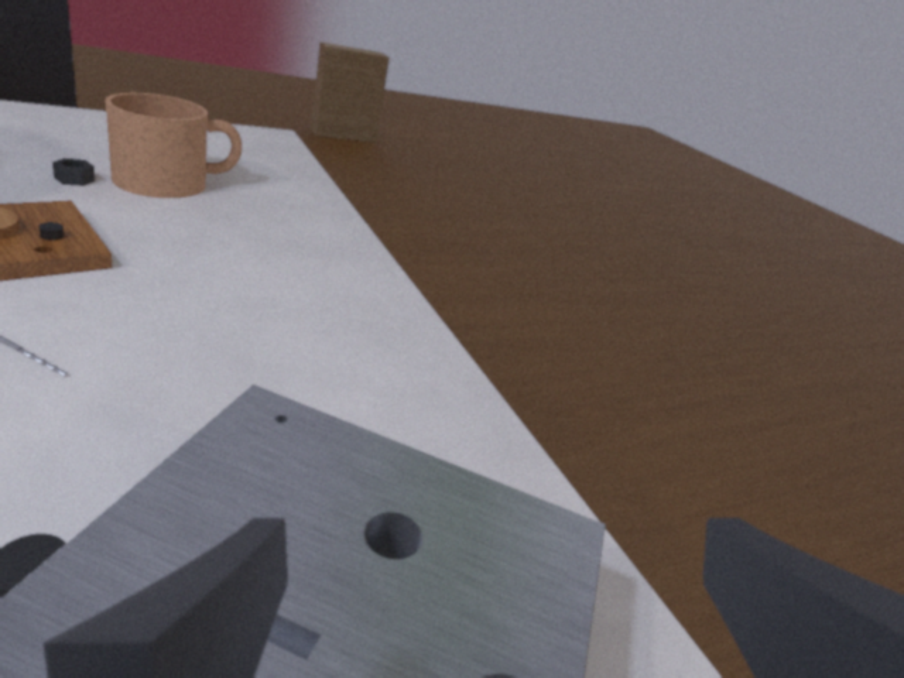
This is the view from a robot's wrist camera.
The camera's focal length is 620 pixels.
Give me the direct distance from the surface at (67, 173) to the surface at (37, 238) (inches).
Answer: 5.0
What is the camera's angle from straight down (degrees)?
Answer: 60
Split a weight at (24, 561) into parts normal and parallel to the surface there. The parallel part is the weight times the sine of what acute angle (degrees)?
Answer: 0
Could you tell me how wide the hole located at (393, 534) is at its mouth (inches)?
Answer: 0.8
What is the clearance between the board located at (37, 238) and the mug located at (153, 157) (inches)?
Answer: 2.5
